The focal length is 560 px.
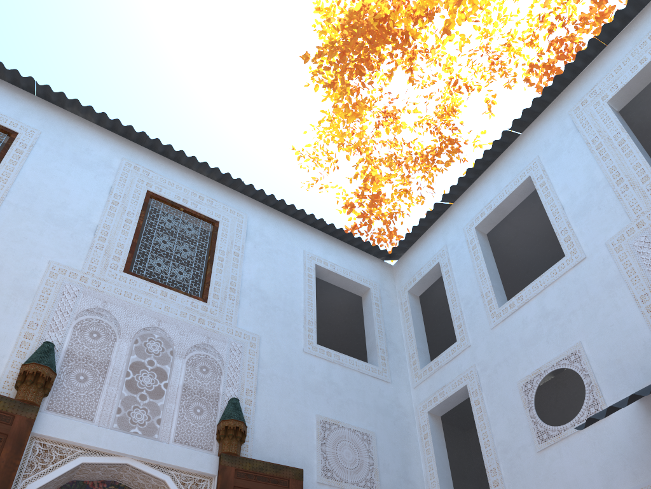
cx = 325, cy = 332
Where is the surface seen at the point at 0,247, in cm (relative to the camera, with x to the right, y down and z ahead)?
(-208, -55, 358)

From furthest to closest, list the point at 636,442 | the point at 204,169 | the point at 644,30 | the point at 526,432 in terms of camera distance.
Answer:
the point at 204,169 → the point at 644,30 → the point at 526,432 → the point at 636,442

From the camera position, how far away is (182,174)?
498 centimetres

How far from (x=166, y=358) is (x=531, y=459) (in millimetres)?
2522

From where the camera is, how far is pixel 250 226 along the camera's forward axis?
5.10m

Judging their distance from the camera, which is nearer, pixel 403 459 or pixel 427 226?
pixel 403 459

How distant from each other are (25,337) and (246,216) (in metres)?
2.37

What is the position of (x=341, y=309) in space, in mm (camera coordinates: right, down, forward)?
(193, -271, 6621)

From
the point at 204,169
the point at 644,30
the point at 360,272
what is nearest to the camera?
the point at 644,30

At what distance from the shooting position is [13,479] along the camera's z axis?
2.79 metres

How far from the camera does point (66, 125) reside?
178 inches

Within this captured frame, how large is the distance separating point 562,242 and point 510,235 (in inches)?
71.0

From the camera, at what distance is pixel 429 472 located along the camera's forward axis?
14.6 ft

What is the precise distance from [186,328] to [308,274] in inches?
59.4

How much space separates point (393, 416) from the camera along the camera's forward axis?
4.72 metres

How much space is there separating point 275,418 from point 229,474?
66 centimetres

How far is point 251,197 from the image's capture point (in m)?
5.48

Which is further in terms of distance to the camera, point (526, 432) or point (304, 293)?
point (304, 293)

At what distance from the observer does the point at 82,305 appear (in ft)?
12.0

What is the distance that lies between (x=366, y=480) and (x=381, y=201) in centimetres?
601

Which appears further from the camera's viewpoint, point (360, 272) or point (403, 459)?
point (360, 272)

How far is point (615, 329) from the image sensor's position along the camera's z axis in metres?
3.44

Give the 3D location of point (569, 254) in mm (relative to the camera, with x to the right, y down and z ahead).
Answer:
(1731, -555, 3954)
